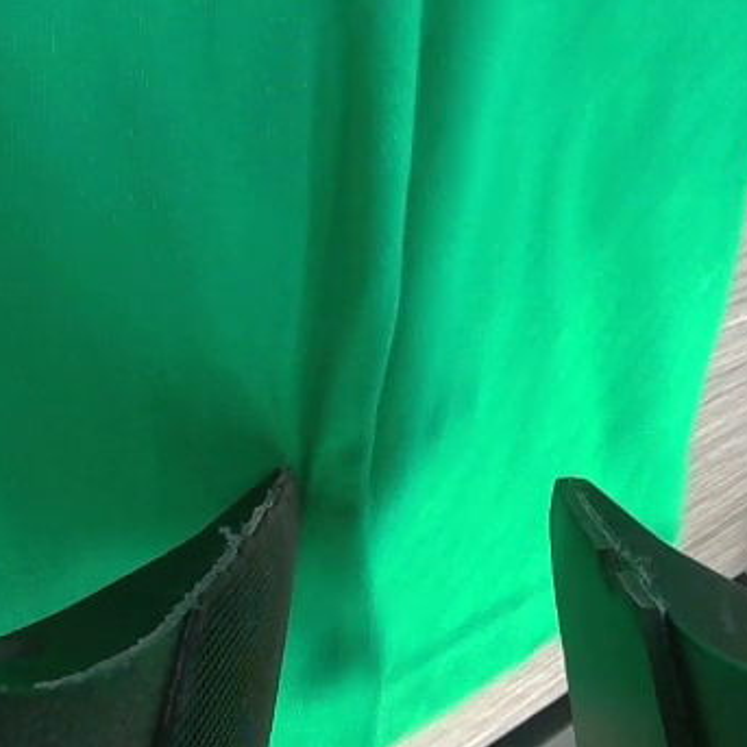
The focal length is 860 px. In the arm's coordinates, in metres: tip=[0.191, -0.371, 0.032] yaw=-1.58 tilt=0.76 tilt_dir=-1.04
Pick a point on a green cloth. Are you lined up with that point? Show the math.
Green cloth: pixel (177, 177)
Spot straight below the gripper: (381, 458)
Gap right in the picture ~ -0.030 m
Gap up in the picture ~ 0.058 m
Picture right, in the arm's axes = (cos(yaw), sin(yaw)) = (cos(-1.58), sin(-1.58)) = (-0.009, -1.000)
Picture up, in the arm's axes = (-sin(yaw), cos(yaw)) = (1.000, -0.009)
Move = gap right * picture right + gap up * picture up = -0.030 * (-0.009, -1.000) + 0.058 * (1.000, -0.009) = (0.058, 0.029) m
Goal = tip + move = (0.191, -0.371) + (0.058, 0.029) = (0.249, -0.342) m
Length of the move = sqrt(0.058**2 + 0.029**2) = 0.065 m
Lined up (within 0.02 m)? 0.065 >= 0.02, so no
